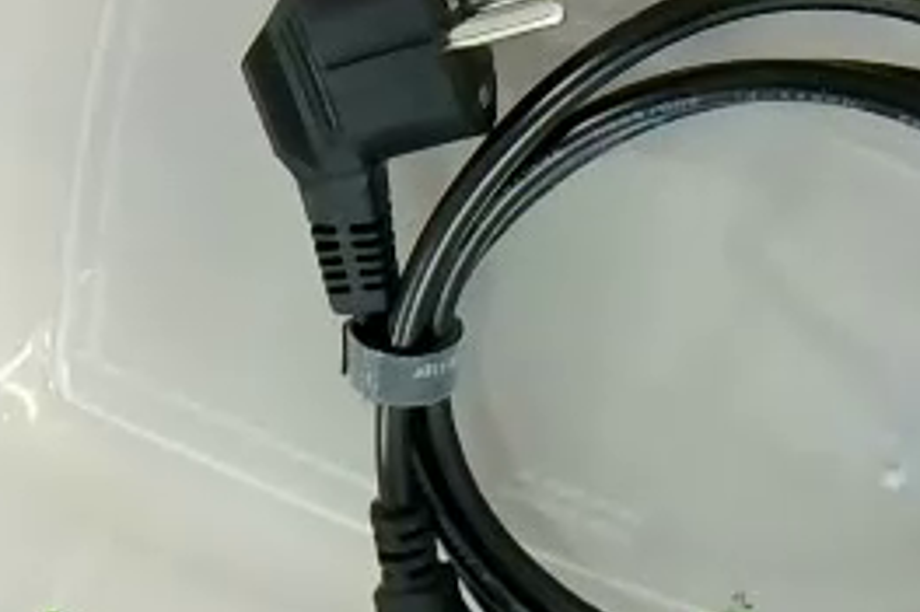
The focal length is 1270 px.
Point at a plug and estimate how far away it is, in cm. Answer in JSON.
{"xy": [369, 71], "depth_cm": 18.9}
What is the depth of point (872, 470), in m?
0.24
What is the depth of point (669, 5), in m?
0.19
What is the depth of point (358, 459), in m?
0.28
